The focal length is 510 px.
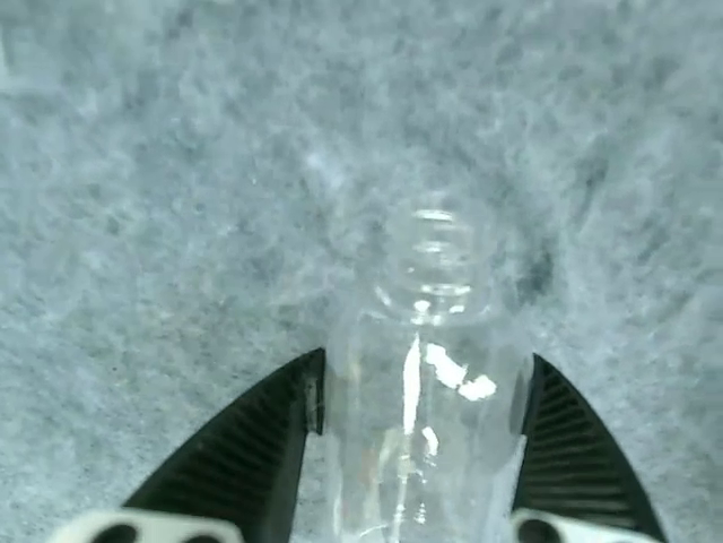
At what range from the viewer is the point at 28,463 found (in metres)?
0.159

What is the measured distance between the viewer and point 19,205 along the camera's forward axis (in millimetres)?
114

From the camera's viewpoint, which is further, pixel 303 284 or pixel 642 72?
pixel 303 284

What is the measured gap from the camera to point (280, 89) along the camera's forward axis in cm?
9.7

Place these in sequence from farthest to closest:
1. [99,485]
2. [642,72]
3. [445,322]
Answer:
[99,485], [445,322], [642,72]

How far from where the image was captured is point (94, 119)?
103mm

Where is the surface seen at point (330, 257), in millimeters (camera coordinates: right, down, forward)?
(-10, -3, 114)

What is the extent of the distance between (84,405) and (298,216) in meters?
0.089

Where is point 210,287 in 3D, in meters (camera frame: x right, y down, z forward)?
(-0.039, 0.004, 0.120)

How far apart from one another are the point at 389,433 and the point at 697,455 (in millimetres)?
85

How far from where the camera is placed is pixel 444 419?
11.7 centimetres

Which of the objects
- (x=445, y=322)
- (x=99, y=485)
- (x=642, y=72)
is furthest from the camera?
(x=99, y=485)

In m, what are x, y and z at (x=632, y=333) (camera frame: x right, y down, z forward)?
(0.060, 0.014, 0.119)

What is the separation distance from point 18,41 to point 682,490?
19.2 cm

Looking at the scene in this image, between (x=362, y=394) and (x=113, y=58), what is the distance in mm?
85

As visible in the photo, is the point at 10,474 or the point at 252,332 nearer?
the point at 252,332

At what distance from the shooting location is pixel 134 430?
14.7 centimetres

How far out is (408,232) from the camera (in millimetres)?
107

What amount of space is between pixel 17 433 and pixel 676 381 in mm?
184

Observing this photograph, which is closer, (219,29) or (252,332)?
(219,29)

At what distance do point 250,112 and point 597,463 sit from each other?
90 mm

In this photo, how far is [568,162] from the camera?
100mm

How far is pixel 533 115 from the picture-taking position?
0.096 metres
